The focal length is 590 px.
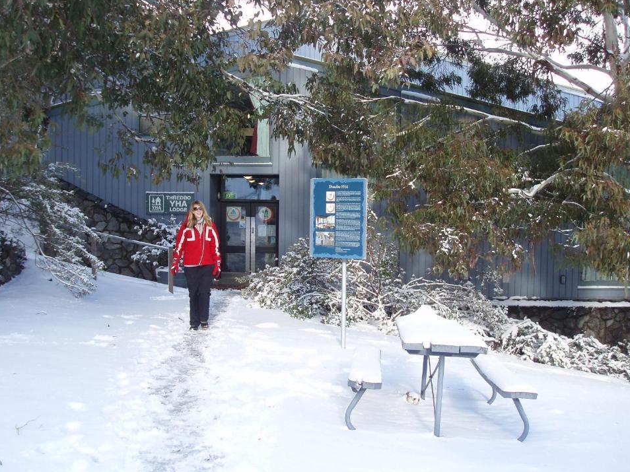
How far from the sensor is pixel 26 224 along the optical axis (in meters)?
9.15

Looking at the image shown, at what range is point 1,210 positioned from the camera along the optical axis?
29.9 ft

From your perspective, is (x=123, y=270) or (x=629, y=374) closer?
(x=629, y=374)

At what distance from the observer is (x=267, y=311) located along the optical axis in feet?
34.3

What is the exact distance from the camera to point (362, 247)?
308 inches

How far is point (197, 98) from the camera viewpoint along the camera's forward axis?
23.9 ft

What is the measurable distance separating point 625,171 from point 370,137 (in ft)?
18.2

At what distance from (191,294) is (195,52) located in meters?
3.20

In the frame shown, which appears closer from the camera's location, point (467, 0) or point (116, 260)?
point (467, 0)

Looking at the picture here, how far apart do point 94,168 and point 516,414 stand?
42.4 feet

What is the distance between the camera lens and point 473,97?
1279 cm

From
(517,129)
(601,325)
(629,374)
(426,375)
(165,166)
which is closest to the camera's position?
(426,375)

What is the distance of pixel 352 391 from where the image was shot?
18.9 feet

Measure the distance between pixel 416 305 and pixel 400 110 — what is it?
375 cm

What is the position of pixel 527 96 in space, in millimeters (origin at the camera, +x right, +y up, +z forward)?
(4534, 2990, 12569)

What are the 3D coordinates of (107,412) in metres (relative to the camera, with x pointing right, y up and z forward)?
(-1.62, -1.37, 4.62)

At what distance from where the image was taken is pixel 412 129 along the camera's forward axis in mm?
10075

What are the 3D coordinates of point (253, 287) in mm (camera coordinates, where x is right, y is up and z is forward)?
(-1201, -1001, 11488)

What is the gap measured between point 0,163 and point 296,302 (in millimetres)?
5763

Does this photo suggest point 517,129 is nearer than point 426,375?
No

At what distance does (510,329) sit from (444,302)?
53.4 inches

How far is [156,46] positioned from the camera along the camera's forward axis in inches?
266

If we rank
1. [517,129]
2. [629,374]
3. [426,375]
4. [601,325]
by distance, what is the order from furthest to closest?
[601,325] → [517,129] → [629,374] → [426,375]
